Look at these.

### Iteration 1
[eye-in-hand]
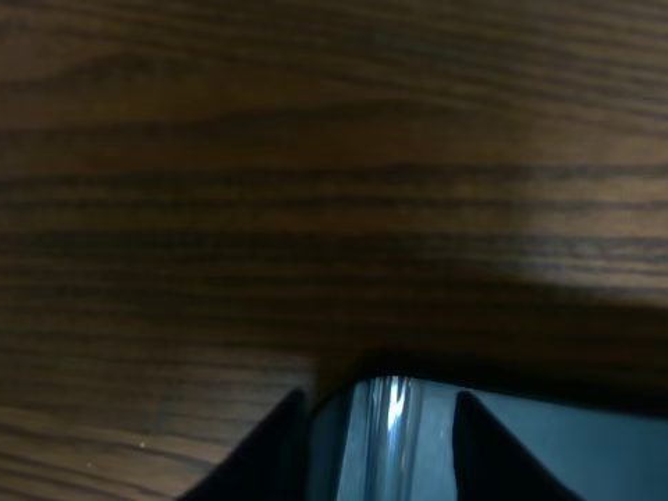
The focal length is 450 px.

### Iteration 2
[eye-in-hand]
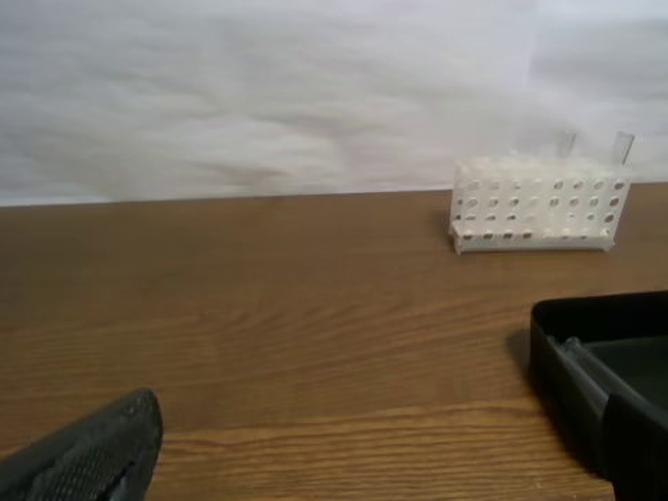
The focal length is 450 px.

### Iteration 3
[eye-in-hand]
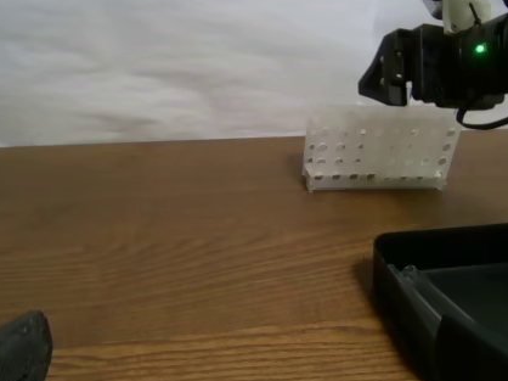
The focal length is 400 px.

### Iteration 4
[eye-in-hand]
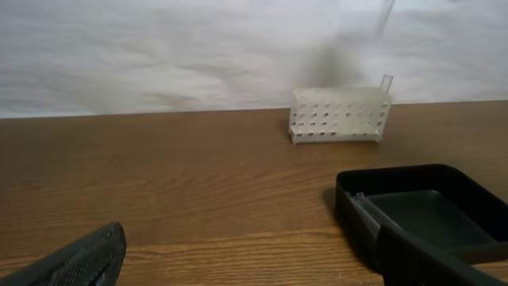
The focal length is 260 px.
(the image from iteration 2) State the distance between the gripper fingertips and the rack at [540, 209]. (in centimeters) Measured from the fingertips, the rack at [540, 209] is 42.9 cm away.
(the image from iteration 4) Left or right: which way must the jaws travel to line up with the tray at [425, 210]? With the gripper as reference, the tray at [425, 210] sits to the right.
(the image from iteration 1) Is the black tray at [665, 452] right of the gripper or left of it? Relative to the gripper, the black tray at [665, 452] is on the right.
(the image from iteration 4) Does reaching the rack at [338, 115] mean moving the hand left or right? Relative to my fingers, the rack at [338, 115] is on my right.
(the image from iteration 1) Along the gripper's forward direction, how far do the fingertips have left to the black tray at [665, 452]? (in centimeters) The gripper's remaining advance to be level with the black tray at [665, 452] is 3.7 cm.
